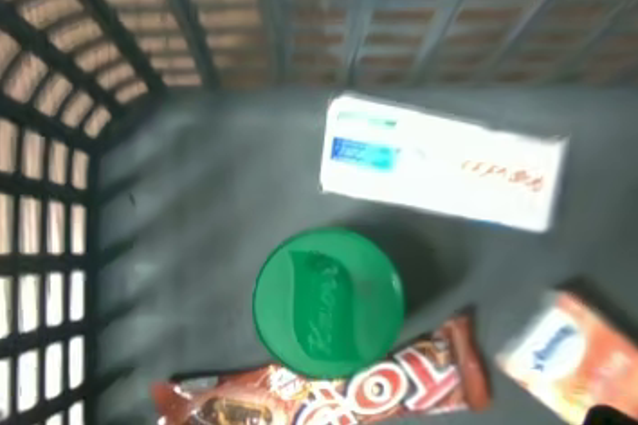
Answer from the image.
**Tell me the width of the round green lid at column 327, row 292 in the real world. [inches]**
I'd estimate 2.5 in.

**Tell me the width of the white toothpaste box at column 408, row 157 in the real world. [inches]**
I'd estimate 2.0 in.

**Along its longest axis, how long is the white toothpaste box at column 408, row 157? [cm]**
close to 13.2 cm

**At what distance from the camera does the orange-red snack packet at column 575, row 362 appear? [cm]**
Depth: 30.5 cm.

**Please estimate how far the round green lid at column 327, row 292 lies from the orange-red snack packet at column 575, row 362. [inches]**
Around 6.0 in, point to point.

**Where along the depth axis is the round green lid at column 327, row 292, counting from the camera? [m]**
0.246 m from the camera.

